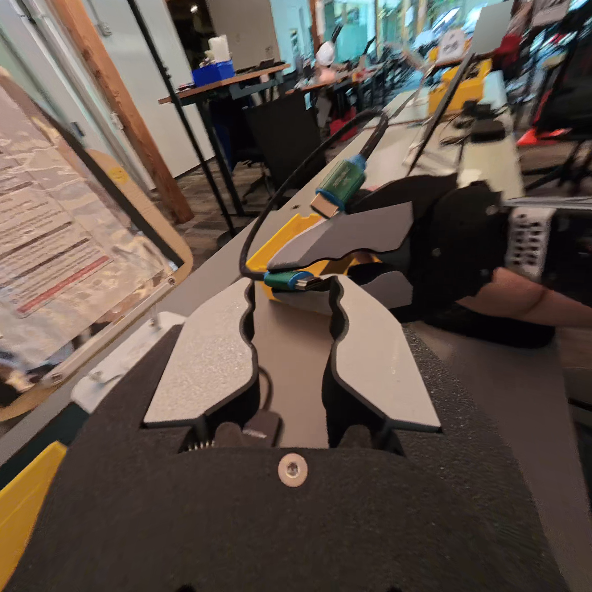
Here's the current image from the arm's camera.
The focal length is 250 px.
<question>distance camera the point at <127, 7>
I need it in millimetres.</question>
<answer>3767 mm.</answer>
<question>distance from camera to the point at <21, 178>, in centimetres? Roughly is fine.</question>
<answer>31 cm.</answer>
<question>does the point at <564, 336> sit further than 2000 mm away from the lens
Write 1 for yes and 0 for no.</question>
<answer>0</answer>
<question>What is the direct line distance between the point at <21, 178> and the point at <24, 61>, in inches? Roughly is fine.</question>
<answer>162 in.</answer>
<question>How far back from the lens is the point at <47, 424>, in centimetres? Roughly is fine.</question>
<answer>43 cm.</answer>
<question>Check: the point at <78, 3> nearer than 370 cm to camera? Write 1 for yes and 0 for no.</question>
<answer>1</answer>
